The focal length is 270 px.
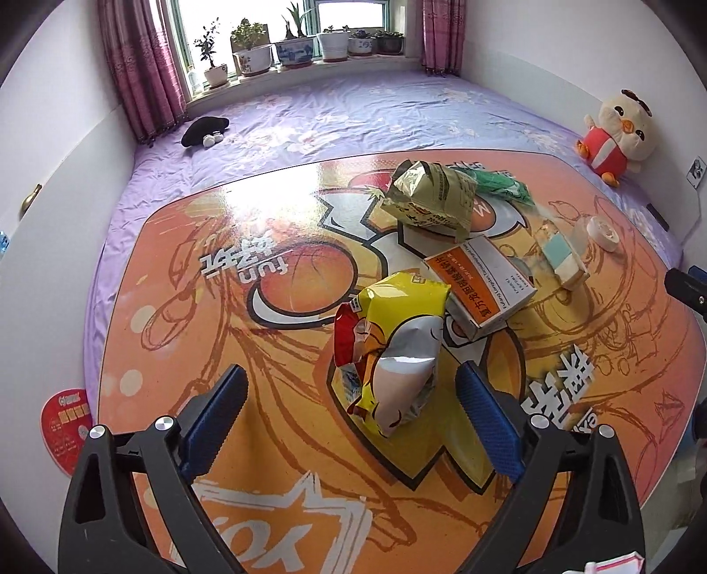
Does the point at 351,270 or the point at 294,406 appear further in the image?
the point at 351,270

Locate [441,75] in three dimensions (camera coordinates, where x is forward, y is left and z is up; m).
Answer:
(1.352, -0.608, 1.470)

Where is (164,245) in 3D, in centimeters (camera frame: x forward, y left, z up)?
(18.4, 15.6, 3.7)

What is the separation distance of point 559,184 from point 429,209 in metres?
0.26

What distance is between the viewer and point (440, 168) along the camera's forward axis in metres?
0.14

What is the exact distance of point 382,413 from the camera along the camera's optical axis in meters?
0.09

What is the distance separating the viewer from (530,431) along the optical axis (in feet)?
0.20

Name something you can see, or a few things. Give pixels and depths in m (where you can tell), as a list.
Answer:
- orange-and-white box (481, 282): 0.130 m
- green wrapper (499, 183): 0.212 m
- tape roll (601, 229)
- red fan (66, 424)
- small teal-and-white carton (563, 260): 0.140 m
- yellow snack bag (393, 349): 0.101 m

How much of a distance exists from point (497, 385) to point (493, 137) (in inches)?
44.47

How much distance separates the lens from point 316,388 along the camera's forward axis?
0.12 metres

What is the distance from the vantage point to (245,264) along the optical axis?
165 millimetres

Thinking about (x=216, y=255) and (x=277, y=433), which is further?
(x=216, y=255)

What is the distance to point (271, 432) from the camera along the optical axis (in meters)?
0.10

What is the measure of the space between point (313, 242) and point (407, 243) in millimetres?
61

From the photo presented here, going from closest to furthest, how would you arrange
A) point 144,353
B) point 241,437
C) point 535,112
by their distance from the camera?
point 241,437, point 144,353, point 535,112

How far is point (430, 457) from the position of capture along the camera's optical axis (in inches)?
3.79

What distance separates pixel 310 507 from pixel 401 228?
6.79 inches

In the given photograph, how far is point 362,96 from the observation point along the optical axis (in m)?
1.12
